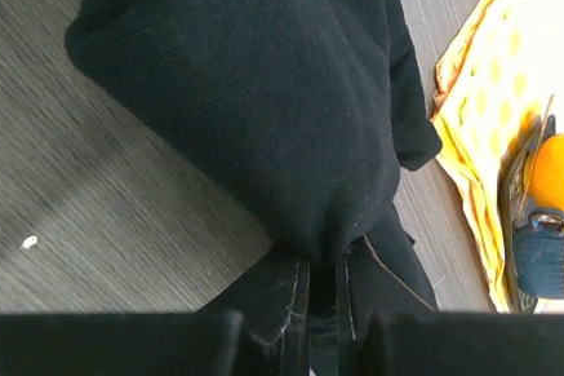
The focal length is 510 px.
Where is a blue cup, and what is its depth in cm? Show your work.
Pixel: (547, 247)
Opposite edges: (547, 208), (547, 299)
Size in pixels = 299 − 208 = 91 px
Real size ≈ 9.6 cm
Depth = focal length × real size / size in pixels = 510 × 9.6 / 91 = 53.8 cm
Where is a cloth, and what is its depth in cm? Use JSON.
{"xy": [491, 98], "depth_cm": 49.2}
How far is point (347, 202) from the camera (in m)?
0.117
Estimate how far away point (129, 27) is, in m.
0.095
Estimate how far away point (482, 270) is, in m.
0.518
